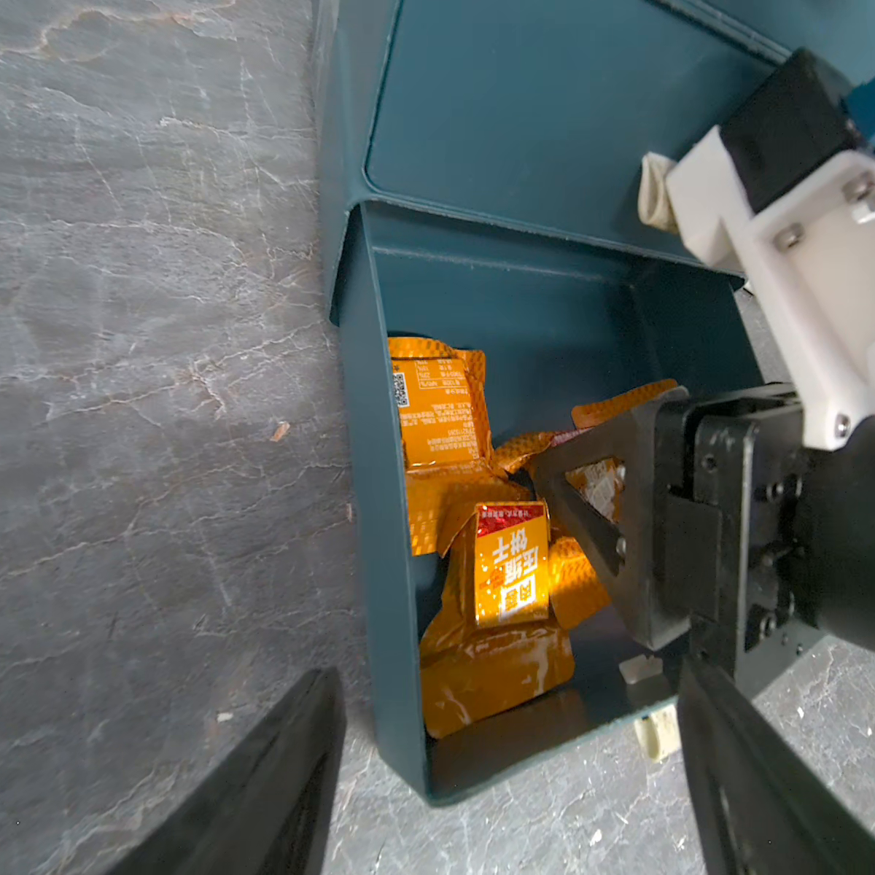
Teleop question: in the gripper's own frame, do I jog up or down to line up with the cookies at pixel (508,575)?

Down.

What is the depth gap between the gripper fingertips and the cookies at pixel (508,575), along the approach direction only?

3.0 inches.

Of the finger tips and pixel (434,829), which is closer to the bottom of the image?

Pixel (434,829).

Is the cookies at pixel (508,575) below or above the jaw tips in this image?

Above.

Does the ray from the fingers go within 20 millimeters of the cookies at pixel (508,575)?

No.

